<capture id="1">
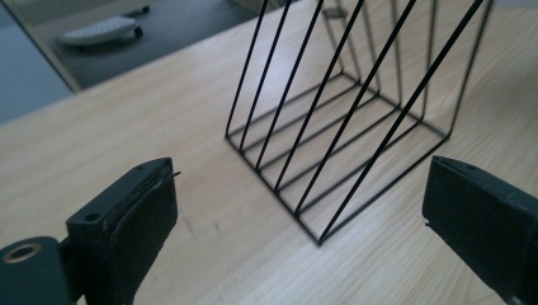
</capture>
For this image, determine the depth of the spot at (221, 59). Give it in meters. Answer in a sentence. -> Its depth is about 0.425 m.
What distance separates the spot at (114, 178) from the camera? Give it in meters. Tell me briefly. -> 0.294 m or so.
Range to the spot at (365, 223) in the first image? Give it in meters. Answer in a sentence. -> I'd say 0.246 m.
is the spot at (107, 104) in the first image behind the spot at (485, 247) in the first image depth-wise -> yes
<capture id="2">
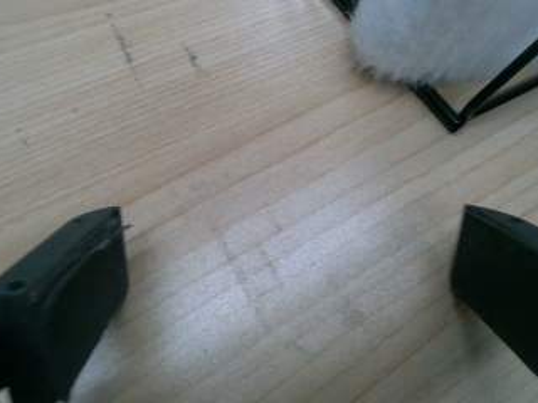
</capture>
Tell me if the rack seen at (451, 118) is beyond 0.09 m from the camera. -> yes
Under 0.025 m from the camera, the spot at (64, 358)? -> no
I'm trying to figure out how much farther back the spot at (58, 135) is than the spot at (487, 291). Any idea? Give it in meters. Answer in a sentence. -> The gap is 0.039 m.
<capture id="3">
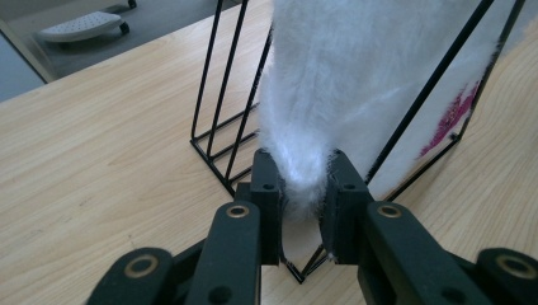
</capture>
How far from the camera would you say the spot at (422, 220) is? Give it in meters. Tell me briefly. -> Estimated at 0.204 m.
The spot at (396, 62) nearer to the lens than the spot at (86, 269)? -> yes
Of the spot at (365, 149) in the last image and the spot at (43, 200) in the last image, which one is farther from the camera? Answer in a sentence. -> The spot at (43, 200) in the last image is the more distant one.
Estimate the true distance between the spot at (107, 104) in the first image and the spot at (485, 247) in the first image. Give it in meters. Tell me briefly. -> Somewhere around 0.418 m.
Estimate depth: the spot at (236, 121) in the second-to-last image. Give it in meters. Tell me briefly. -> Roughly 0.122 m.
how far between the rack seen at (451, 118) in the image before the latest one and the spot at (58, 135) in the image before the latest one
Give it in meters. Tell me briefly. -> Looks like 0.130 m.
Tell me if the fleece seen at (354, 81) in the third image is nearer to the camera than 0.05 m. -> no
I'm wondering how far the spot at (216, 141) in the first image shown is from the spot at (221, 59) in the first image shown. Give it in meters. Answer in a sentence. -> It's about 0.171 m.
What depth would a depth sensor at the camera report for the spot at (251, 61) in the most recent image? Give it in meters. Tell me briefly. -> Close to 0.344 m.
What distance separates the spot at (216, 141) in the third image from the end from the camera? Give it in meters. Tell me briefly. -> Around 0.316 m.
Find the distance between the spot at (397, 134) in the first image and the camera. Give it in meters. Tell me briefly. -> Depth: 0.307 m.
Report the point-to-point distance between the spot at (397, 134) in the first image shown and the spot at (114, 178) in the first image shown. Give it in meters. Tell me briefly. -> 0.313 m or so.
